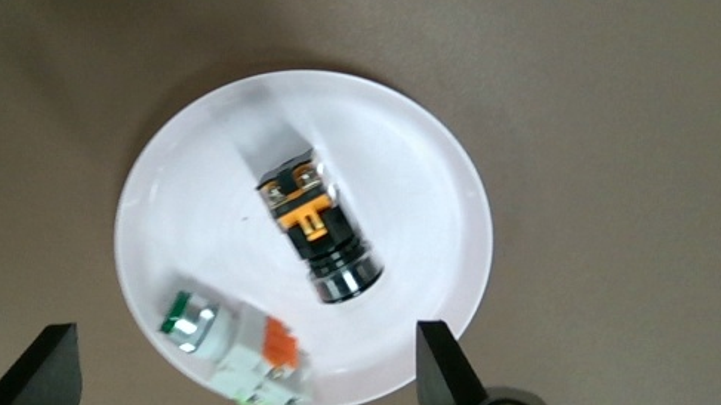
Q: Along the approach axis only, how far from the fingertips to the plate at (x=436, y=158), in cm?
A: ~12.1 centimetres
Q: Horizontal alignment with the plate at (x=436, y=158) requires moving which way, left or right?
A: Right
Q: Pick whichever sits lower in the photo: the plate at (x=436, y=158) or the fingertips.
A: The fingertips
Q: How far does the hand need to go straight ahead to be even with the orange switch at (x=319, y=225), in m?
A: ~0.094 metres
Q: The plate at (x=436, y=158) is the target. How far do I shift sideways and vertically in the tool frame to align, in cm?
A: 8.6 centimetres to the right / 2.9 centimetres up
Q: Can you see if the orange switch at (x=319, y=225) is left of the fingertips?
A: No
